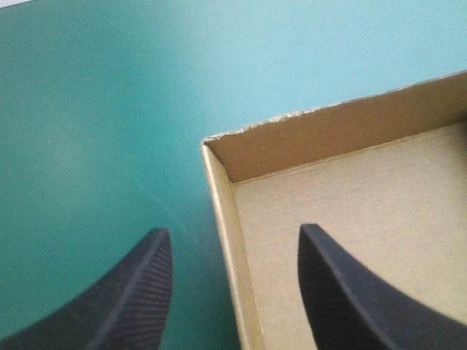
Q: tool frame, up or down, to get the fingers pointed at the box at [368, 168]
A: To aim directly at the box at [368, 168], the end effector must shift, in its own frame, down.
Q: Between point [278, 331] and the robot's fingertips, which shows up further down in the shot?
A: In the shot, point [278, 331] appears further down.
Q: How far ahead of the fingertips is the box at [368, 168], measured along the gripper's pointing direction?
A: The forward offset of the box from the gripper's fingertips along the tool axis is 16.2 cm.
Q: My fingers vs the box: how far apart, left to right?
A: The left/right displacement of the box relative to the tool tip is 10.8 cm to the right.
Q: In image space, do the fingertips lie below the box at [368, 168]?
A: Yes.
